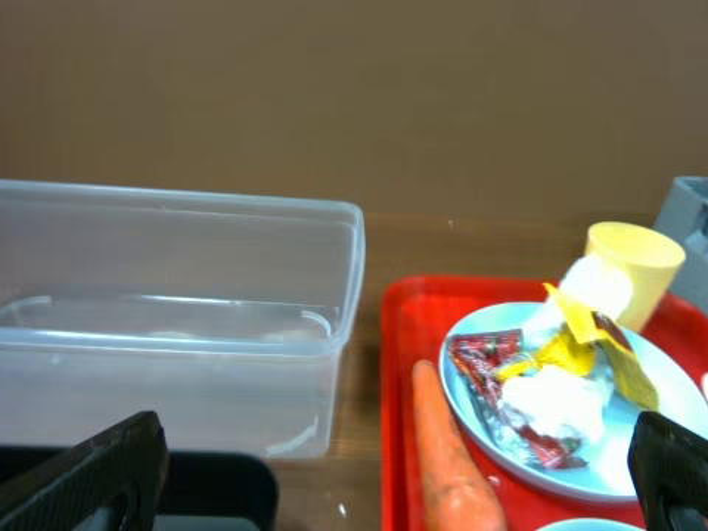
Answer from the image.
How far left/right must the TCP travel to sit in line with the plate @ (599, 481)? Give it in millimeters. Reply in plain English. The left-right offset of the plate @ (599, 481) with respect to the end effector is 119 mm to the right.
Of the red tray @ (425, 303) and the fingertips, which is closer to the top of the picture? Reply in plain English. The red tray @ (425, 303) is nearer the top of the picture than the fingertips.
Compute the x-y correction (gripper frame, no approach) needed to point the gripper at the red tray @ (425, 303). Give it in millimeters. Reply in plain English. The sideways and vertical offset from the gripper's axis to the red tray @ (425, 303) is 22 mm to the right and 154 mm down.
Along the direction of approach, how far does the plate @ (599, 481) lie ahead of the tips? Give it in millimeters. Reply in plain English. In the gripper's forward direction, the gap from the tips to the plate @ (599, 481) measures 129 mm.
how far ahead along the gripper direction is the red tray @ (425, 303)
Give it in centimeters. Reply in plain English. In the gripper's forward direction, the gap from the tips to the red tray @ (425, 303) measures 31.4 cm.
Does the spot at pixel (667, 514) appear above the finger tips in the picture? No.
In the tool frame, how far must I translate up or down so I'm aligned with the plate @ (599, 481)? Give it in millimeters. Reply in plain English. In the gripper frame, the vertical correction needed to align with the plate @ (599, 481) is 169 mm down.
